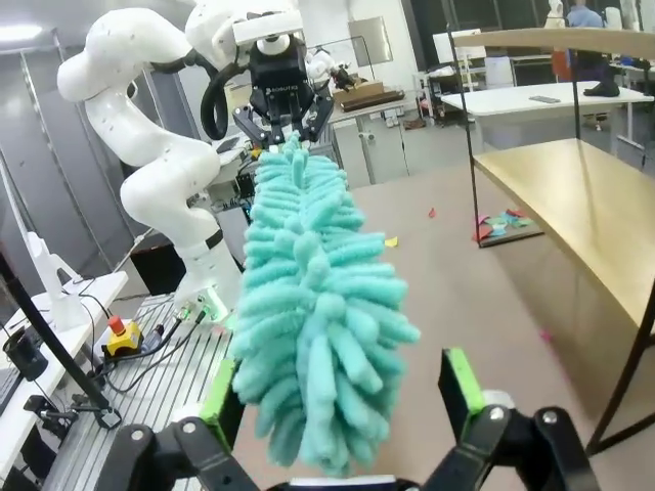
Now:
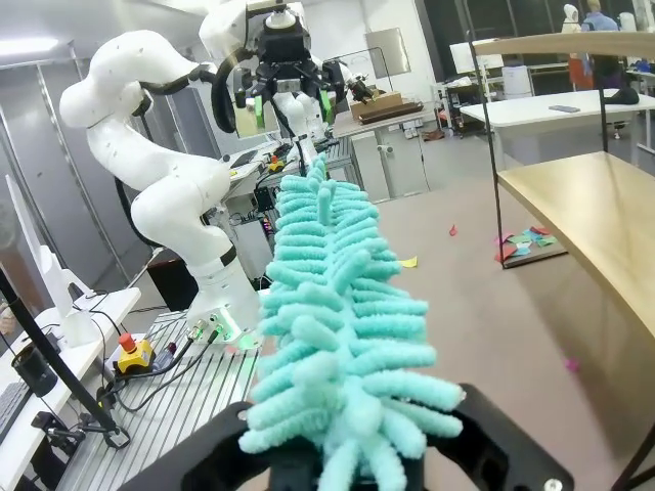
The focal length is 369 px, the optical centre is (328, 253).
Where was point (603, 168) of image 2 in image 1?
[575, 153]
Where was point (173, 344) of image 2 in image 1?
[161, 326]
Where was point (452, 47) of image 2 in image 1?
[435, 37]
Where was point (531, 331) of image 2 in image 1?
[506, 305]
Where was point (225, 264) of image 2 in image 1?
[211, 247]
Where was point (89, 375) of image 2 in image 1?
[78, 360]
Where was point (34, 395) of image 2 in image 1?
[25, 379]
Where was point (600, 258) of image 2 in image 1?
[567, 231]
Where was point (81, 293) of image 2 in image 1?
[69, 278]
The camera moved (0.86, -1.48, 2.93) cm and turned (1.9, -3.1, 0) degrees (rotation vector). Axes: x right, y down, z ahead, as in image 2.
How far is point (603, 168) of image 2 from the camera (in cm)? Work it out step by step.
In image 1: (575, 153)
Lens distortion: too large to triangulate
Depth ~ 39.3 cm
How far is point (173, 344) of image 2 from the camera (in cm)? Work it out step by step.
In image 1: (161, 326)
Lens distortion: too large to triangulate
Depth ~ 86.4 cm
